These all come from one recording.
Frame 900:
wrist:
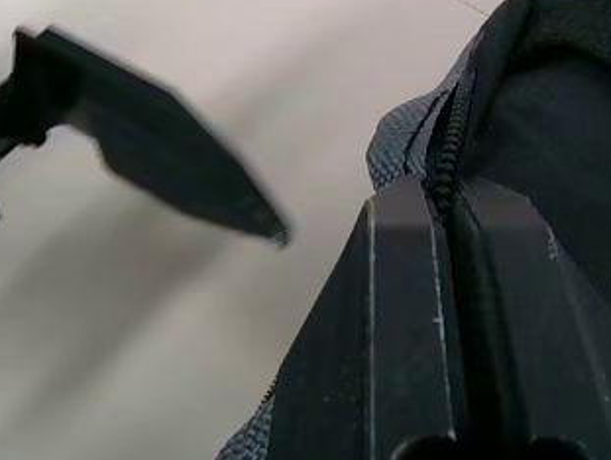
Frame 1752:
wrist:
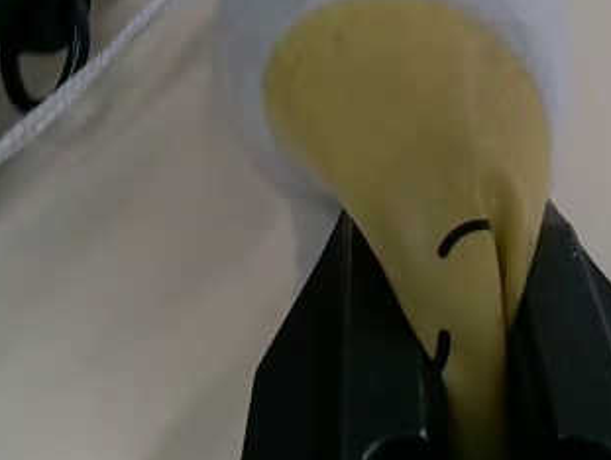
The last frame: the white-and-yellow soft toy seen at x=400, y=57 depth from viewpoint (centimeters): 6.9
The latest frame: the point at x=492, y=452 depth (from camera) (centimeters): 6.4
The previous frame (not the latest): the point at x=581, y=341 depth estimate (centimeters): 6.4
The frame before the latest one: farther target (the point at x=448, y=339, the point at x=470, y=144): point at x=470, y=144
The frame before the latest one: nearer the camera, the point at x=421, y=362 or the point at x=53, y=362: point at x=421, y=362
